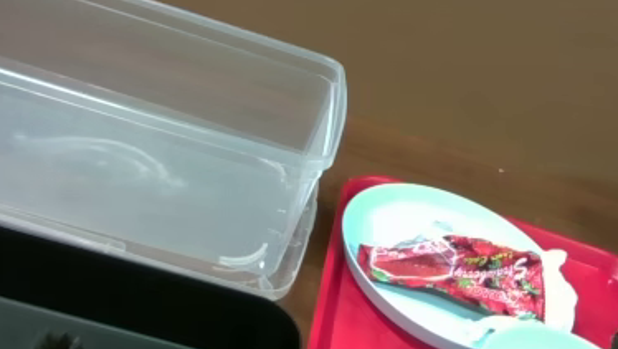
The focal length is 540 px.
Query: Assess if pixel (76, 88) is at a larger distance from the camera than pixel (422, 134). True or false?
Result: false
Query: farther from camera: pixel (450, 2) than pixel (294, 348)? True or false?
Result: true
Query: How far from the camera would you say pixel (172, 283) is (centimetres)?
Result: 28.0
Query: Estimate the distance between the camera and pixel (323, 139). Measure in centimetres.
Result: 34.0
Query: Depth to pixel (15, 181), please. Measure in centimetres.
Result: 33.6
Query: Using depth, how far is pixel (323, 139) from pixel (76, 88) (centimetres)?
Result: 25.2
Query: What is the true 3D distance from pixel (172, 283) to pixel (422, 134) (centimetres)?
Result: 41.7
